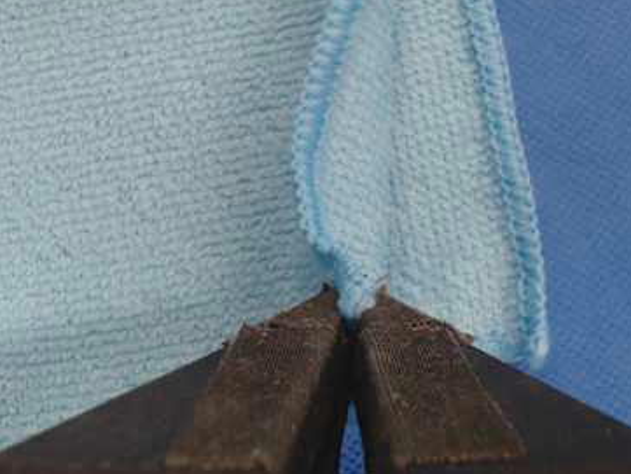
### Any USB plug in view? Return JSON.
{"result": false}

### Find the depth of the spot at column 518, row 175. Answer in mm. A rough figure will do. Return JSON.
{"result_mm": 181}

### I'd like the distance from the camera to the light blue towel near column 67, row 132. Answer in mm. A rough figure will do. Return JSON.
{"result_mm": 190}

